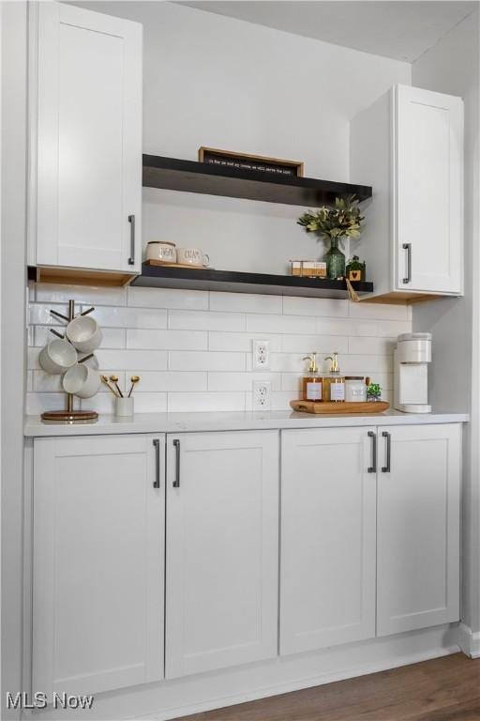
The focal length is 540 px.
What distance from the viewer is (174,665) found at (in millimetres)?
1888

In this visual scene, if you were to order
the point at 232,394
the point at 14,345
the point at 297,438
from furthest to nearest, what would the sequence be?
the point at 232,394
the point at 297,438
the point at 14,345

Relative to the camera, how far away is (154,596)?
1.87 m

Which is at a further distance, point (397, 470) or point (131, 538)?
point (397, 470)

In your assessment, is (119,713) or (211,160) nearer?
(119,713)

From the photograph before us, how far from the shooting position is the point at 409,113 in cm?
238

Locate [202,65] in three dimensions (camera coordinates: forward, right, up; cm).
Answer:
(243, -17, 134)

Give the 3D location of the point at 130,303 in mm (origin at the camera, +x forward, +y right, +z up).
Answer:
(2285, -465, 241)

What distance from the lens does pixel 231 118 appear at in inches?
97.5

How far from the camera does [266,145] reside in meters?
2.54

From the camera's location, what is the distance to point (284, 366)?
8.32 feet

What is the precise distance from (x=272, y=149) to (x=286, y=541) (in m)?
1.76

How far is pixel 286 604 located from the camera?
204cm

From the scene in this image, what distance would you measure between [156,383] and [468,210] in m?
1.60

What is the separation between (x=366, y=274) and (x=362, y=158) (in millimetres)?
569

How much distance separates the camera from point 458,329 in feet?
8.10

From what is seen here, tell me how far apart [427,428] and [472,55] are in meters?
1.69

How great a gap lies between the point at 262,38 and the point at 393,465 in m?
2.05

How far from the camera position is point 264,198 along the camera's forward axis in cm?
249

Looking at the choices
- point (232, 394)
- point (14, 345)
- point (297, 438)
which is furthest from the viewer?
point (232, 394)

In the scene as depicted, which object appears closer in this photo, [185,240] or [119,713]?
[119,713]

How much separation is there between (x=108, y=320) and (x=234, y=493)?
89 cm

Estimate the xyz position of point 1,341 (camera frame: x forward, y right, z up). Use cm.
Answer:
(166, -74, 6)
